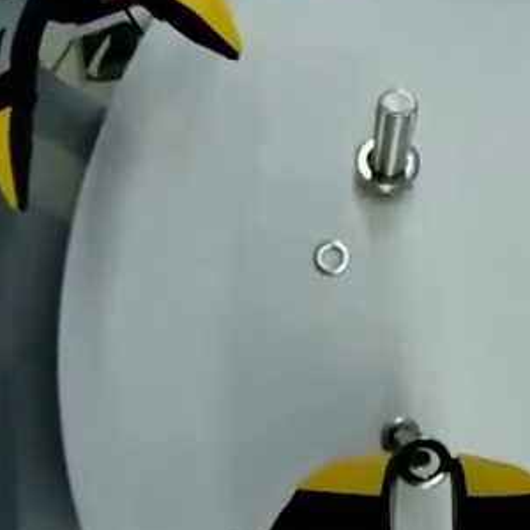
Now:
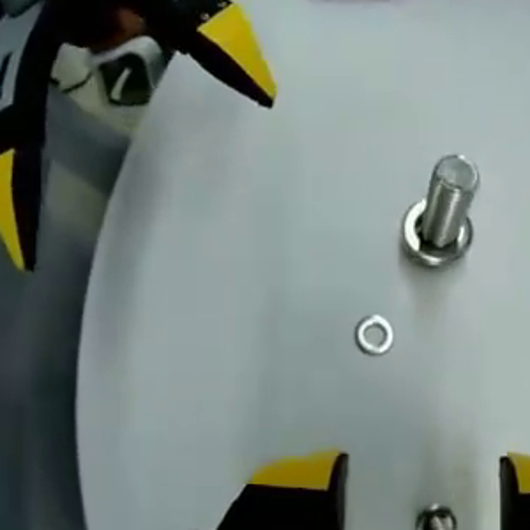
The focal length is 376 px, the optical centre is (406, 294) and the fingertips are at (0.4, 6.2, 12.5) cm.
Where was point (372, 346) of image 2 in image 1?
[329, 267]
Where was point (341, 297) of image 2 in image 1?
[301, 226]
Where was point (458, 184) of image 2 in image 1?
[399, 111]
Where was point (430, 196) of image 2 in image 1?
[377, 128]
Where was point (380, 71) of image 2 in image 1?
[338, 32]
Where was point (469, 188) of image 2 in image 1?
[408, 113]
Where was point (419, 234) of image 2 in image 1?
[371, 165]
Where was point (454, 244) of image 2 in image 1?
[403, 174]
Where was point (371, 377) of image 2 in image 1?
[328, 300]
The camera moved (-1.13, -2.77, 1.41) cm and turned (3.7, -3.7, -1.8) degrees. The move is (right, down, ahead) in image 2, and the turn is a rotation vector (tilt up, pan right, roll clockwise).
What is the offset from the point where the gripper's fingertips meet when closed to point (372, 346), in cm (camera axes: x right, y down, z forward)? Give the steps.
In image 1: (329, 267)
Lens distortion: small
With the camera's turn undone = (329, 267) rotated by (-3.7, 3.7, 1.8) degrees = (355, 290)
Parallax in y = 290 − 346 = -56 px
Pixels from centre = 290 − 294 = -4 px
Depth = (focal length × move down − pixels from centre × move ahead) ÷ parallax = (376 × (-2.77) − (-4) × 1.41) ÷ (-56) = (-1041.52 − (-5.64)) ÷ (-56) = -1035.88 ÷ (-56) = 18.5 cm
Right of the camera = (x − centre x) × depth ÷ focal length = (372 − 406) × 18.5 ÷ 376 = -1.7 cm
Down from the camera = (y − centre y) × depth ÷ focal length = (346 − 294) × 18.5 ÷ 376 = 2.6 cm
Offset = (right, down, depth) − fingertips = (-1.7, 2.6, 18.5) − (0.4, 6.2, 12.5) = (-2.1, -3.6, 6.0) cm
Between the fingers? no
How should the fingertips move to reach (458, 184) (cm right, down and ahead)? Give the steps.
In image 1: (399, 111)
Lens distortion: too large to triangulate
Depth ≈ 13.9 cm
Right of the camera ≈ 2.0 cm
Down from the camera ≈ -4.2 cm
Offset = (right, down, depth) − fingertips = (2.0, -4.2, 13.9) − (0.4, 6.2, 12.5) = (1.6, -10.4, 1.4) cm
Between the fingers? no
